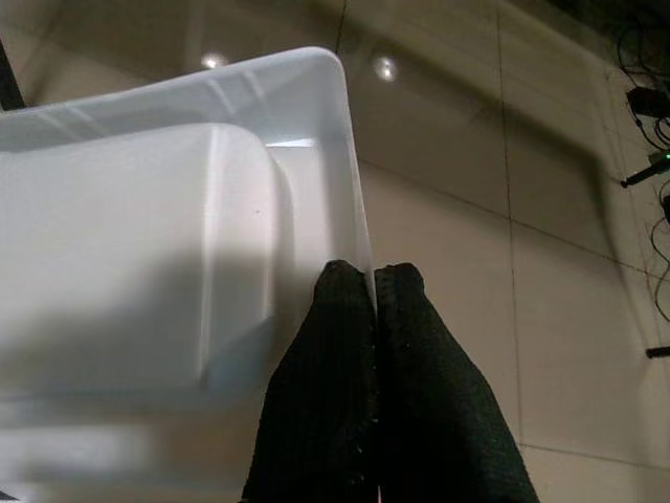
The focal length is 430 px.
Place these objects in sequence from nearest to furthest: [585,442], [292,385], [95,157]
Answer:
[292,385]
[95,157]
[585,442]

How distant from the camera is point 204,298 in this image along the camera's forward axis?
95mm

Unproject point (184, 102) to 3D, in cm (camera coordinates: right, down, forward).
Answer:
(-4.8, -4.6, 13.3)

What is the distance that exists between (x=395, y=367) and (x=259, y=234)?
0.054 m

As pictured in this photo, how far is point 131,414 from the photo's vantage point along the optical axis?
0.295ft

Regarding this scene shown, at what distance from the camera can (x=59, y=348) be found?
9.7 cm

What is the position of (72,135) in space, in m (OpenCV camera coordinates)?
(-0.088, -0.037, 0.138)

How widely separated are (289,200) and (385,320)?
2.48 inches

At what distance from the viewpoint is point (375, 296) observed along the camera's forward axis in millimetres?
80

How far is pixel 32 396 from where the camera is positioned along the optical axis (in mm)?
93

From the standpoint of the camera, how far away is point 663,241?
1303mm

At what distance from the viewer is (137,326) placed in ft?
0.310

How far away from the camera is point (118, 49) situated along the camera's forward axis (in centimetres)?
83.9

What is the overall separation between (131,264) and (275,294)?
0.120ft

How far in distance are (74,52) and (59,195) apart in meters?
0.895

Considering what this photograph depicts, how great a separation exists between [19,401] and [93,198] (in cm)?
5.3

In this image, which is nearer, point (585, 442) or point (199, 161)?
point (199, 161)

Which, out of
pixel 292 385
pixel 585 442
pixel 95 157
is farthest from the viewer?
pixel 585 442

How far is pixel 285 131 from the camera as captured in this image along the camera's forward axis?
14.3 centimetres

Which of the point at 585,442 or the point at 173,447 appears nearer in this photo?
the point at 173,447

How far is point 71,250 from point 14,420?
41mm

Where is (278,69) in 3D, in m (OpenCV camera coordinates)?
(-0.017, -0.053, 0.125)

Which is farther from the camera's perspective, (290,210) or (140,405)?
(290,210)
